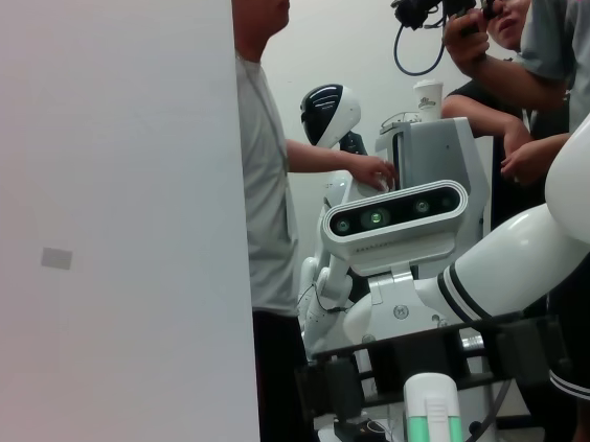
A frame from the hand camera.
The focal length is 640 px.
Q: In the actual world, point (570, 390) is how far from point (332, 440)?
A: 1119 mm
Q: what is distance of point (570, 390) to the camera
A: 1200 mm
Q: Is point (225, 138) more distant from the camera than 1000 mm?
A: No
Q: I need to know: is point (332, 440) nearer the camera than point (216, 334) is?
A: No
Q: So which is further, point (342, 183) or point (115, 50)?
A: Point (342, 183)
Q: Checking: how far is point (174, 316) from point (115, 50)?
A: 293 mm
Q: Tell me the distance between point (225, 138) and point (216, 334).
A: 217 mm
Q: Please report the distance between the lens and point (174, 316).
A: 697 mm
